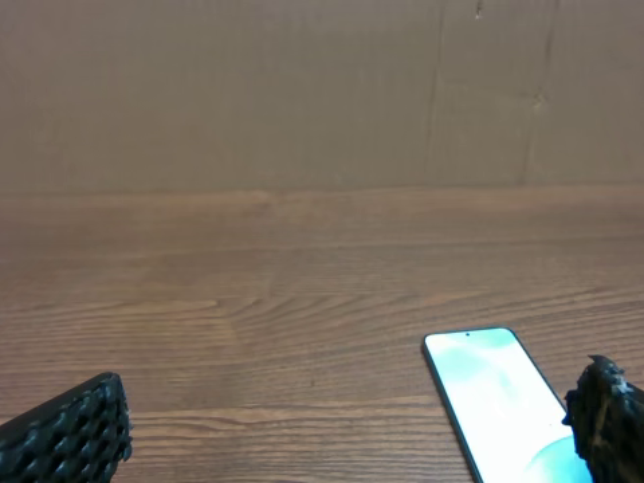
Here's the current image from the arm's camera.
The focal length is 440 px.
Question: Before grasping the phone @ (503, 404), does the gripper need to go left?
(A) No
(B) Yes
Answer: (A)

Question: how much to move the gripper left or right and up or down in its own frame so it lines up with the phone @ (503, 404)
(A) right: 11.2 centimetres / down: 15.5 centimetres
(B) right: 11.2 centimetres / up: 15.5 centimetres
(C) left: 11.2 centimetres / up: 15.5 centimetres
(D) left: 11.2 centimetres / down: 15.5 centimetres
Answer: (A)

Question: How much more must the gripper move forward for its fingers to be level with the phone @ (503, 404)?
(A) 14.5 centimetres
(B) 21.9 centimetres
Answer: (A)

